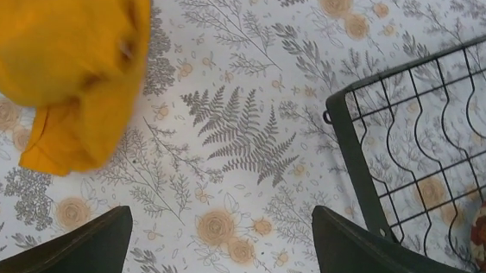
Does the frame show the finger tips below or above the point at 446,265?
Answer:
above
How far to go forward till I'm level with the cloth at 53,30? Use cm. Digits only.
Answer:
24.4
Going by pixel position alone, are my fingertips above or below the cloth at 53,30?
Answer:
below
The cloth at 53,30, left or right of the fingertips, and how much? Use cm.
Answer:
left 17.1
